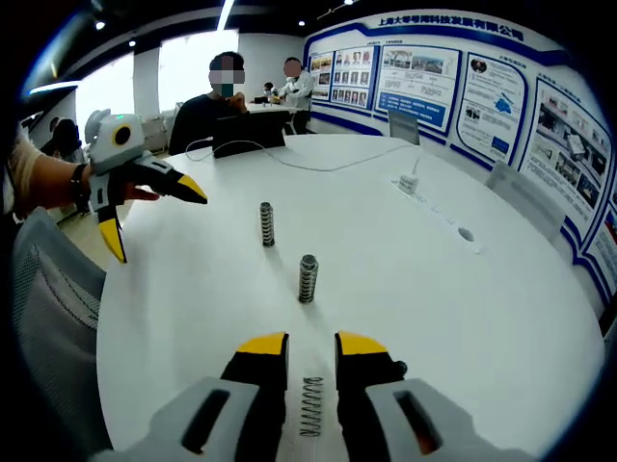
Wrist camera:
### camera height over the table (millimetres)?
175 millimetres

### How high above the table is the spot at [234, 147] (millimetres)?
17 millimetres

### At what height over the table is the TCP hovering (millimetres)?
47 millimetres

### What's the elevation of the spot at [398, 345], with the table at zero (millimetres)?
0 millimetres

